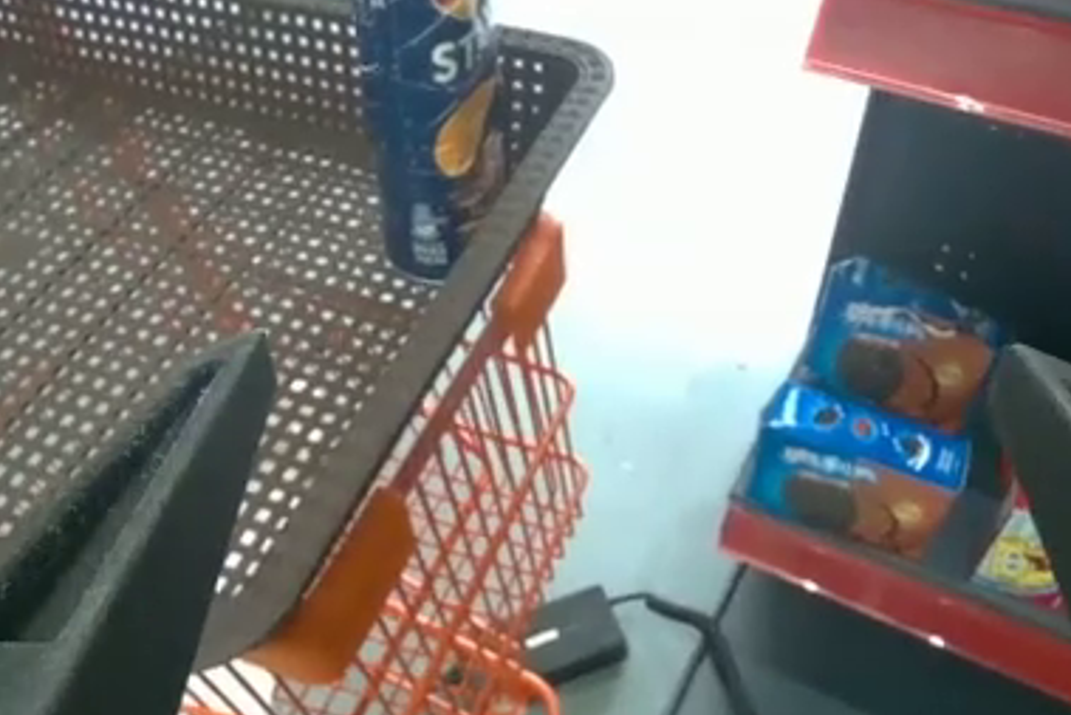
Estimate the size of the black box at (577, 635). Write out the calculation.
Physical span ≈ 11.9 cm
Edge pixels: (524, 653), (618, 622)
Apparent span = √((618 - 524)² + (653 - 622)²) = 99 px
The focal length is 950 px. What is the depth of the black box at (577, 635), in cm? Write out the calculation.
Distance = focal length × physical span / apparent span = 950 × 11.9 / 99 = 114.2 cm
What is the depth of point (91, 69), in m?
0.58
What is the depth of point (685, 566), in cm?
128.7
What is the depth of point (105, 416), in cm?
43.5
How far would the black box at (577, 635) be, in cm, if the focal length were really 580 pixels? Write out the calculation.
Distance = focal length × physical span / apparent span = 580 × 11.9 / 99 = 69.7 cm
